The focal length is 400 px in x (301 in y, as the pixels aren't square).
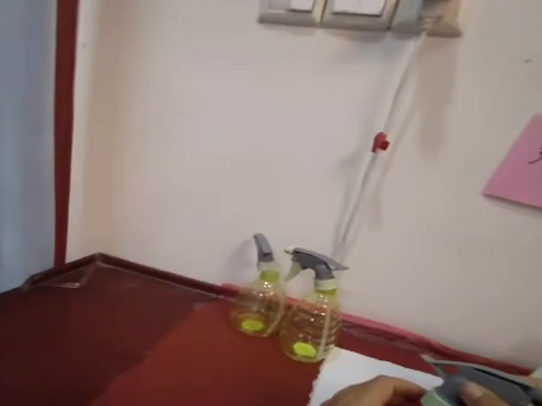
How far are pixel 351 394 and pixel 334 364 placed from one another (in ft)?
0.762

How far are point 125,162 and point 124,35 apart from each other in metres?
0.250

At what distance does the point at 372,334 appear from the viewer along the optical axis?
60.6 cm

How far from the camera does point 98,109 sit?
65.5 cm

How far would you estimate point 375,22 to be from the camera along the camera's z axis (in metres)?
0.518

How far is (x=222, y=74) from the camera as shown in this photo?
58.6cm

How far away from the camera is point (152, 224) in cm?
69.5

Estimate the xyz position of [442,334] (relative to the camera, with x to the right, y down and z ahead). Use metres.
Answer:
(0.253, 0.257, 0.583)

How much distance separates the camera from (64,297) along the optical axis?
1.913 feet

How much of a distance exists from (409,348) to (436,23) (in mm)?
565

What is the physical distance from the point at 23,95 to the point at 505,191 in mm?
633

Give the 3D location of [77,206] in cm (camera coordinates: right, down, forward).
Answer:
(-35.8, 0.9, 72.6)

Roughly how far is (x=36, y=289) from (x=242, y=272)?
0.323m

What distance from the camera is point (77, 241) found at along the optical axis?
753mm

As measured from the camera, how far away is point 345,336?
0.599 metres

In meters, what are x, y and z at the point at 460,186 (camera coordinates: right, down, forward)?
(0.251, -0.028, 0.542)

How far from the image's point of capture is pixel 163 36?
1.946ft

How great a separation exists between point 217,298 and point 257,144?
0.338 meters
